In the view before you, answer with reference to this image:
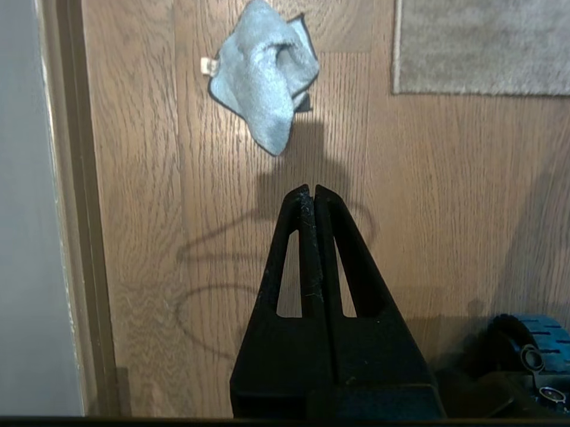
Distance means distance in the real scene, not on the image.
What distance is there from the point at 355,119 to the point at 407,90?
7.5 centimetres

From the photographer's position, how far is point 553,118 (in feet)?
1.72

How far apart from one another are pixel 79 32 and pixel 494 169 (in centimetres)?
57.4

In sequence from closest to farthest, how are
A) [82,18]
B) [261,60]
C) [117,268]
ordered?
[261,60] → [82,18] → [117,268]

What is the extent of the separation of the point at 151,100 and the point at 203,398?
1.506 ft

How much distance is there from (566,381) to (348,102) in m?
0.40

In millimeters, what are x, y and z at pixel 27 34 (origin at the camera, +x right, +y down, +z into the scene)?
(-270, -187, 402)

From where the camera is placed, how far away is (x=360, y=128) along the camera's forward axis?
0.53 meters

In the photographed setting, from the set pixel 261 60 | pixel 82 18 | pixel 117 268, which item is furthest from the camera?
pixel 117 268

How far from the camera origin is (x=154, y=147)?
524 mm

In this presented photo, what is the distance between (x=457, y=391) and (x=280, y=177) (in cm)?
34.1

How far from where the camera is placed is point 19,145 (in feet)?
1.28

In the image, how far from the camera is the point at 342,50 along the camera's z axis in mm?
503

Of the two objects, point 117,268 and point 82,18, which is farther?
point 117,268

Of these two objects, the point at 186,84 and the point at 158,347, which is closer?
the point at 186,84

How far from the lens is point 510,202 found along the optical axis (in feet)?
1.80

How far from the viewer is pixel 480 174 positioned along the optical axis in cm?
54.0

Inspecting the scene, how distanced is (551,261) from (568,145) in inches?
6.56

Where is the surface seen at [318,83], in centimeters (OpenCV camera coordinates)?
(4.4, -17.0, 51.2)

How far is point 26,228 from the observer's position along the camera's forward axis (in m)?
0.41

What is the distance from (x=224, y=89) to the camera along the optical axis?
0.49m

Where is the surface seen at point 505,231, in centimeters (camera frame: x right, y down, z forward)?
(31.6, 2.6, 55.8)
